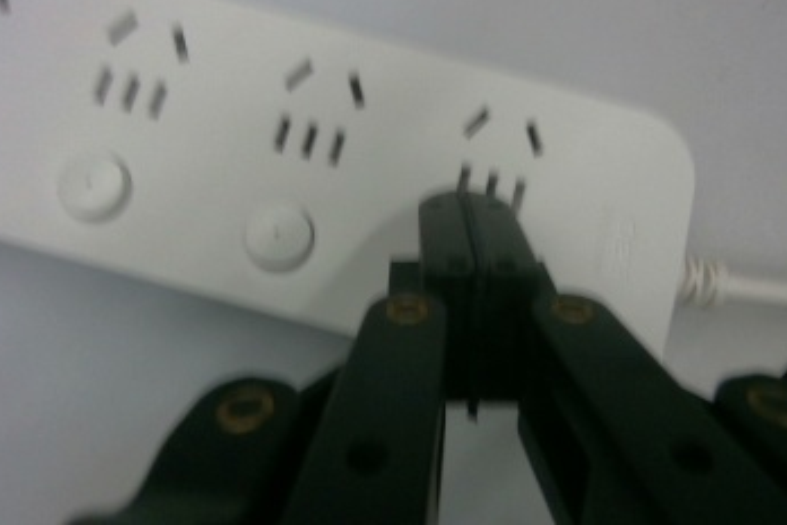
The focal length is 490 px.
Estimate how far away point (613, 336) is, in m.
0.072
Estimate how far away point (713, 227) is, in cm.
14.5
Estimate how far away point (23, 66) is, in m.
0.112
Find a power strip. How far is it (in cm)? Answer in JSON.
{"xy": [206, 143], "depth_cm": 11.2}
